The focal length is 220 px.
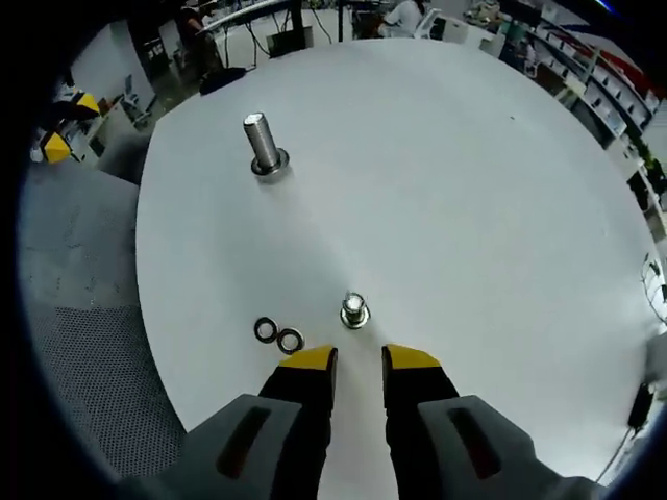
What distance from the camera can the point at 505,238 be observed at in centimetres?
16.9

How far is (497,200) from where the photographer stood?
0.185 metres

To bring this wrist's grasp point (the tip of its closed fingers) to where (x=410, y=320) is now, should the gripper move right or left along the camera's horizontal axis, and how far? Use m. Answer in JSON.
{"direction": "right", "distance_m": 0.031}

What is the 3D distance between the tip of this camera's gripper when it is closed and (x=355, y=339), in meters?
0.016

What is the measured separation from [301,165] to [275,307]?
0.446ft

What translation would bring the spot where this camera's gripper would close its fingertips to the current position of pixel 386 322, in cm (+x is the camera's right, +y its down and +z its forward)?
(1.4, -0.5, 1.7)

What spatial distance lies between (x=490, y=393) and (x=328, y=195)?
215mm

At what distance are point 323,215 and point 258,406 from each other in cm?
14.9

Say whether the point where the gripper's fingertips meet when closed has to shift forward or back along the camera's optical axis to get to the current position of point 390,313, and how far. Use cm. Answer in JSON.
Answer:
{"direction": "forward", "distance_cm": 2.0}

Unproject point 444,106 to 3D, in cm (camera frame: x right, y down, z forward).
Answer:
(13.9, -21.0, 25.2)

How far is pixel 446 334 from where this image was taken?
0.458ft

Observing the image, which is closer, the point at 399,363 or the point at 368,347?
the point at 399,363

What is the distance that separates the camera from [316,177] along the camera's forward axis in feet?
0.638

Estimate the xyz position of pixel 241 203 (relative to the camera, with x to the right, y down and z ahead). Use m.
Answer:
(-0.102, -0.043, 0.186)

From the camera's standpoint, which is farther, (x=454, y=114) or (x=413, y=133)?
(x=454, y=114)

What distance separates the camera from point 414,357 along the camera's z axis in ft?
0.291

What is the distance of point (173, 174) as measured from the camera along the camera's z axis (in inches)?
8.35

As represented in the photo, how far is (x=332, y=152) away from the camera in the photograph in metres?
0.207

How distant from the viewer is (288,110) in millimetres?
245

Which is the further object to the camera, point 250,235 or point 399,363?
point 250,235

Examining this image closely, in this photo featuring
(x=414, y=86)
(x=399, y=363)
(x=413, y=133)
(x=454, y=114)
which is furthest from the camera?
(x=414, y=86)

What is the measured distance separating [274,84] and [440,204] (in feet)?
1.126

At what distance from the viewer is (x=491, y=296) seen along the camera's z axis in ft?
0.488

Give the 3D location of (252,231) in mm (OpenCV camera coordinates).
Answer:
(-82, -15, 174)

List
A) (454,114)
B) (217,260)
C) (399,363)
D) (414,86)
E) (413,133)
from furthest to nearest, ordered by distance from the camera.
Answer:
(414,86), (454,114), (413,133), (217,260), (399,363)

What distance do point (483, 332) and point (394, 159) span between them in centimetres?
17.6
